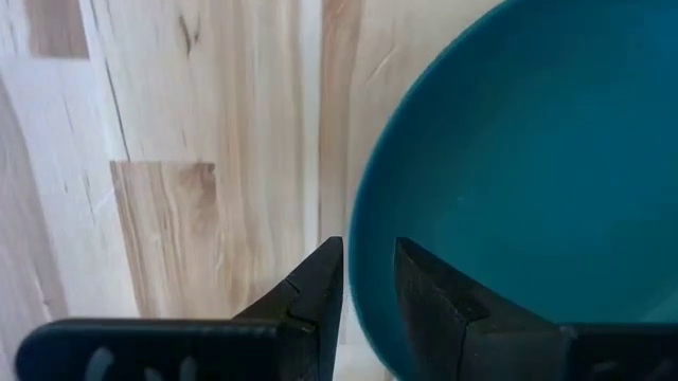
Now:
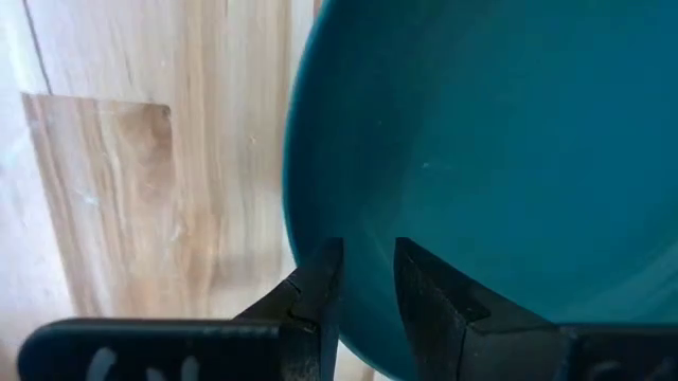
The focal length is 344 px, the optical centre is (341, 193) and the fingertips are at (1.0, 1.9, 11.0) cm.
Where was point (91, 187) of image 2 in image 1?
[156, 228]
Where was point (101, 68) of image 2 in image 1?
[164, 139]
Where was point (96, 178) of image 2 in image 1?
[160, 220]
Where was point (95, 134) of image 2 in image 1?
[160, 188]
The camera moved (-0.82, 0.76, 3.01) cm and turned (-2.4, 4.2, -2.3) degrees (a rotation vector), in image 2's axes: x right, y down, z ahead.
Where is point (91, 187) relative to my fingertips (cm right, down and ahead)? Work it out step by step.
In image 1: (156, 228)
Lens distortion: small
Without the rotation = (156, 228) rotated by (2.4, -4.2, 2.3) degrees = (122, 206)
Shift in x = 122 - 91 = 31 px
Pixels from centre = 122 - 341 = -219 px
Depth = (focal length * move right - pixels from centre * move ahead) / shift = (344 * (-0.82) - (-219) * 3.01) / 31 = (-282.08 - (-659.19)) / 31 = 377.11 / 31 = 12.2 cm
Right of the camera = (x - centre x) * depth / focal length = (91 - 341) * 12.2 / 344 = -8.9 cm
Down from the camera = (y - centre y) * depth / focal length = (187 - 193) * 12.2 / 344 = -0.2 cm
From the fingertips = (right, down, depth) - fingertips = (-8.9, -0.2, 12.2) - (1.0, 1.9, 11.0) = (-9.9, -2.1, 1.2) cm
Would the fingertips close on that exact spot? no
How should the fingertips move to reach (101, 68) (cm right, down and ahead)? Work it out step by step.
In image 1: (164, 139)
Lens distortion: small
Without the rotation = (164, 139) rotated by (2.4, -4.2, 2.3) degrees = (132, 114)
Shift in y = 114 - 68 = 46 px
Pixels from centre = 114 - 193 = -79 px
Depth = (focal length * move down - pixels from centre * move ahead) / shift = (344 * 0.76 - (-79) * 3.01) / 46 = (261.44 - (-237.79)) / 46 = 499.23 / 46 = 10.9 cm
Right of the camera = (x - centre x) * depth / focal length = (101 - 341) * 10.9 / 344 = -7.6 cm
Down from the camera = (y - centre y) * depth / focal length = (68 - 193) * 10.9 / 344 = -4.0 cm
From the fingertips = (right, down, depth) - fingertips = (-7.6, -4.0, 10.9) - (1.0, 1.9, 11.0) = (-8.6, -5.9, -0.1) cm
Would the fingertips close on that exact spot? no
